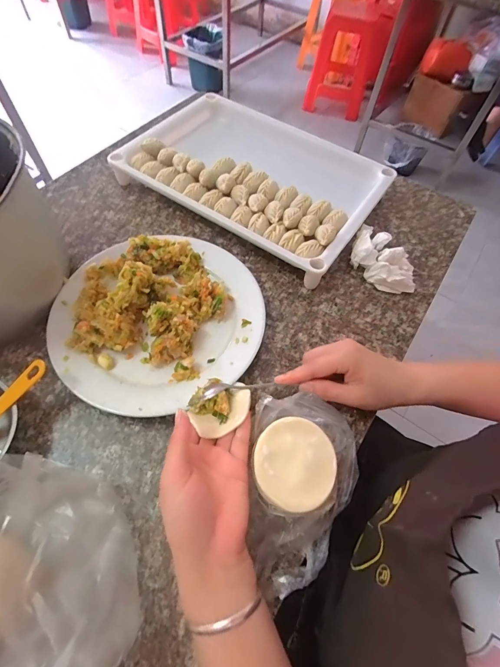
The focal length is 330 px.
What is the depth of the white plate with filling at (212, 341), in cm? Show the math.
Edge pixels: (45, 329), (265, 329)
Real size ≈ 26.1 cm
Size in pixels = 265 − 45 = 220 px
Depth = focal length × real size ÷ size in pixels = 330 × 26.1 ÷ 220 = 39.1 cm
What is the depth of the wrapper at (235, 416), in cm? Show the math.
Edge pixels: (191, 424), (250, 396)
Real size ≈ 6.6 cm
Size in pixels = √((250 − 191)² + (424 − 396)²) = 65 px
Depth = focal length × real size ÷ size in pixels = 330 × 6.6 ÷ 65 = 33.5 cm
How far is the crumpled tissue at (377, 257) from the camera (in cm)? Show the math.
Edge pixels: (356, 233), (413, 292)
Real size ≈ 11.3 cm
Size in pixels = √((413 − 356)² + (292 − 233)²) = 82 px
Depth = focal length × real size ÷ size in pixels = 330 × 11.3 ÷ 82 = 45.5 cm
